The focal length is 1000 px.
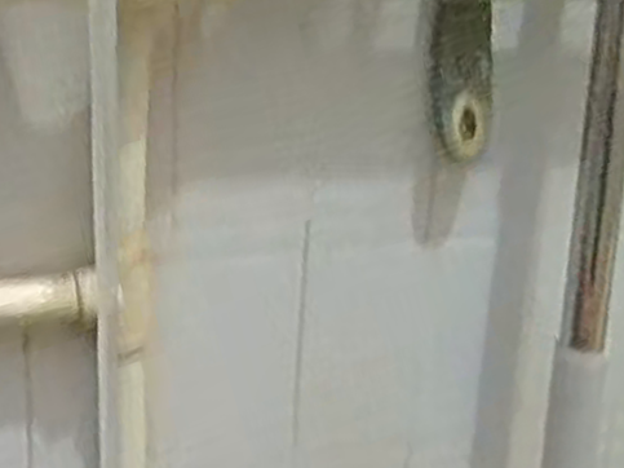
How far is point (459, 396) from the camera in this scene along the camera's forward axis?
627 mm

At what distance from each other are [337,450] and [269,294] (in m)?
0.118

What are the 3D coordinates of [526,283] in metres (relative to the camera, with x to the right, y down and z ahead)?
(0.129, 0.029, 0.603)

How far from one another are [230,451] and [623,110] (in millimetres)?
296

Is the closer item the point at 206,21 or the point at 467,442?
the point at 206,21

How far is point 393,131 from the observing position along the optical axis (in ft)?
1.806

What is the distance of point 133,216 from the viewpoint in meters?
0.493

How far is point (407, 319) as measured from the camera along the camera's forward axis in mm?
597

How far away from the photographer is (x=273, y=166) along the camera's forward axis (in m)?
0.542

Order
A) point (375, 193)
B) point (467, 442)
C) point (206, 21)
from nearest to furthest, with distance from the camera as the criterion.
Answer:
point (206, 21)
point (375, 193)
point (467, 442)

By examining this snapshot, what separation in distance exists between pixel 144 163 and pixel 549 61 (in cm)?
24.2

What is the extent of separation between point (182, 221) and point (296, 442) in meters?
0.165

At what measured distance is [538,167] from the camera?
594 mm

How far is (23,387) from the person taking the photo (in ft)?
1.745

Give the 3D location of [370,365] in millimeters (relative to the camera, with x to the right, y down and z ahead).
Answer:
(35, 78, 605)

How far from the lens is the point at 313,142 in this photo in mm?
544

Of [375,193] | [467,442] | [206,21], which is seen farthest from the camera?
[467,442]

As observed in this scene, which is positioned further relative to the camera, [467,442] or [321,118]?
[467,442]

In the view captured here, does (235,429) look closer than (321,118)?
No

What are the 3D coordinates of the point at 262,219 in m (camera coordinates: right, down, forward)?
(-0.027, -0.008, 0.551)

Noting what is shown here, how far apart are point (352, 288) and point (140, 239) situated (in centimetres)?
13.9

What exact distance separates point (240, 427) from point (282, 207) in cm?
13.8

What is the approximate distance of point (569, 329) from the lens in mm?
562
